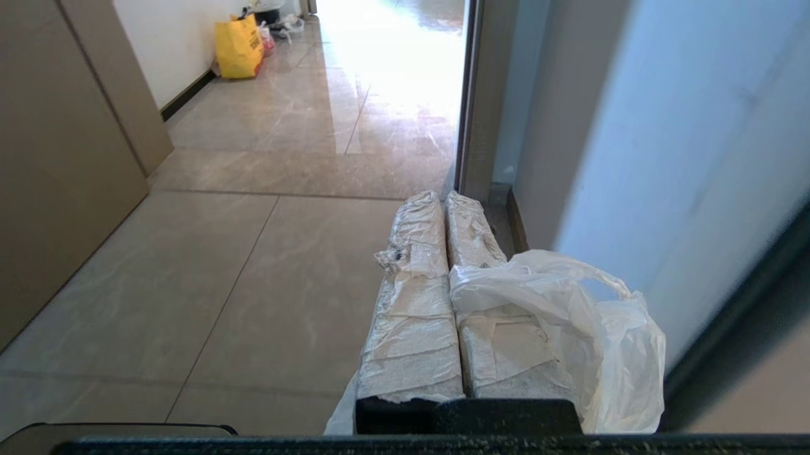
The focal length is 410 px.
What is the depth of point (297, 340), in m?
0.879
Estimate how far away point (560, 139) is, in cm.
79.4
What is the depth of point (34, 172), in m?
0.906
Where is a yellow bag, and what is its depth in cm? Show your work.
Location: (240, 51)
Edges: (216, 49), (261, 45)
Apparent size = √((261 - 216)² + (49 - 45)²) = 45 px
Actual size ≈ 21.4 cm
Depth = focal length · actual size / apparent size = 410 · 21.4 / 45 = 195.0 cm
